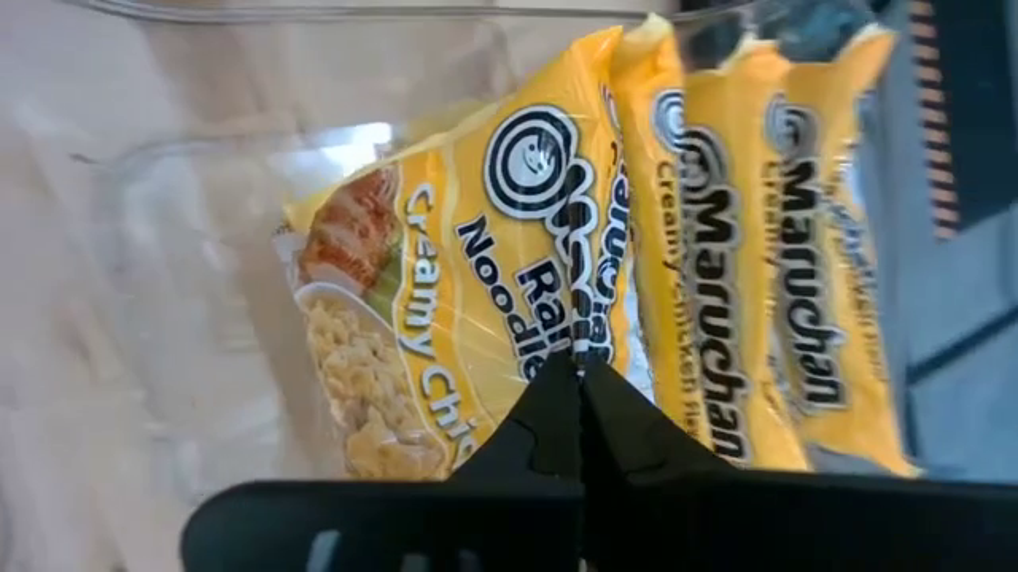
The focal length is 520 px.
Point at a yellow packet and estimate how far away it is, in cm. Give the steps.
Position in the image: (829, 328)
Edge pixels: (829, 63), (848, 453)
Apparent span = √((848 - 829)² + (453 - 63)²) = 390 px
Actual span ≈ 10.9 cm
Depth = focal length · actual span / apparent span = 520 · 10.9 / 390 = 14.5 cm
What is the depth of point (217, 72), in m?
0.19
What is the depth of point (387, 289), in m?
0.13
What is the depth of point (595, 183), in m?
0.11
